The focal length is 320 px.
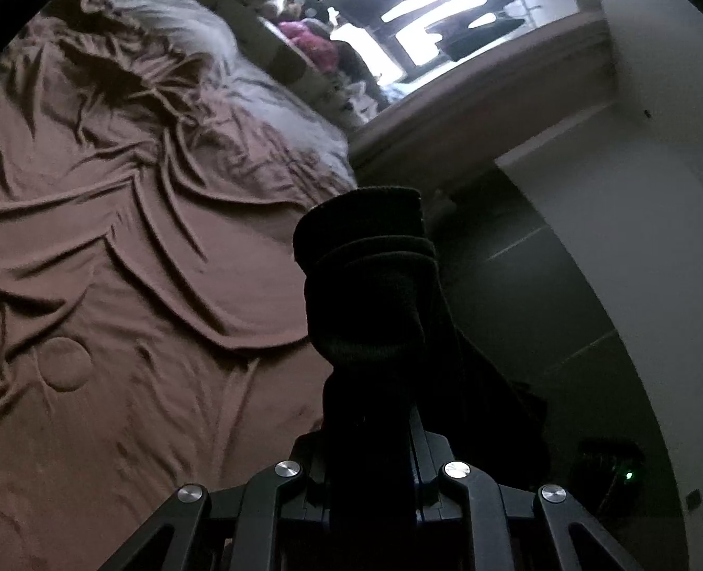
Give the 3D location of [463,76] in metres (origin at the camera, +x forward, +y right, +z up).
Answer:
(1.289, 0.531, 1.064)

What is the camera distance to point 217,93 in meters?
0.667

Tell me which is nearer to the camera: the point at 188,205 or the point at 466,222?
the point at 188,205

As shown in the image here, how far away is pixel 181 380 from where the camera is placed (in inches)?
11.34

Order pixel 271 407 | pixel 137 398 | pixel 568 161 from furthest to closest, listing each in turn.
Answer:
pixel 568 161
pixel 271 407
pixel 137 398

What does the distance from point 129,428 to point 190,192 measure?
351mm

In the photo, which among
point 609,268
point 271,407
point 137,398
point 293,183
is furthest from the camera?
point 609,268

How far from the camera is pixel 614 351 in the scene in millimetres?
1082

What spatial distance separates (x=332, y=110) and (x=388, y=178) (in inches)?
19.29

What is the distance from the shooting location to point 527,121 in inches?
60.60

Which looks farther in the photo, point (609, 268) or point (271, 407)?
point (609, 268)

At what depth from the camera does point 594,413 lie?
1031 mm

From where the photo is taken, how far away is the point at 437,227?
1901 mm

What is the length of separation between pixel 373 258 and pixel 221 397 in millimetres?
297

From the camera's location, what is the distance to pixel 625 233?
1.223 metres

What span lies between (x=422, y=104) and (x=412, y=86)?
26.66 inches

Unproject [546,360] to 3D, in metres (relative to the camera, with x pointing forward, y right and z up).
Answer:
(1.266, 0.905, -0.327)

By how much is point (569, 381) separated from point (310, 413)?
1297mm

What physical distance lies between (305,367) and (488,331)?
1287 mm

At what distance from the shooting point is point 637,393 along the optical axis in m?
0.938

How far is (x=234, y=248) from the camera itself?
18.56 inches

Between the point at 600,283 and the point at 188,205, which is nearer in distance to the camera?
the point at 188,205

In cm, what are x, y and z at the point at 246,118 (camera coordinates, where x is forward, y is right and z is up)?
(74.1, -28.0, 45.0)
